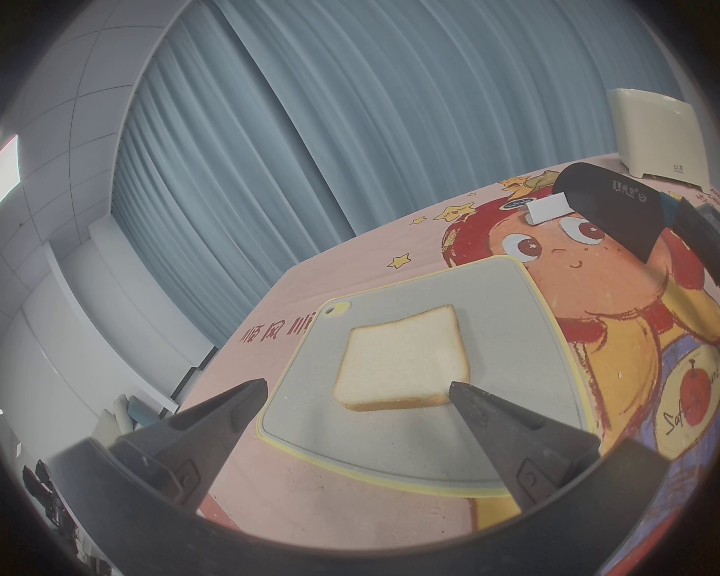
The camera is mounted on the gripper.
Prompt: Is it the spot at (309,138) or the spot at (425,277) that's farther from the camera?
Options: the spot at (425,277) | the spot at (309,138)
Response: the spot at (309,138)

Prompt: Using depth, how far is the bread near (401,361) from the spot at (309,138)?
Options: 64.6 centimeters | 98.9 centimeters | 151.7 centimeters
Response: 98.9 centimeters

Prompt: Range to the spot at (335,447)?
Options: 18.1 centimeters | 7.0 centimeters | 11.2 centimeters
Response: 11.2 centimeters

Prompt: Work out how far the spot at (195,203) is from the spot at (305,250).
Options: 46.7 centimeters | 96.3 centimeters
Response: 96.3 centimeters

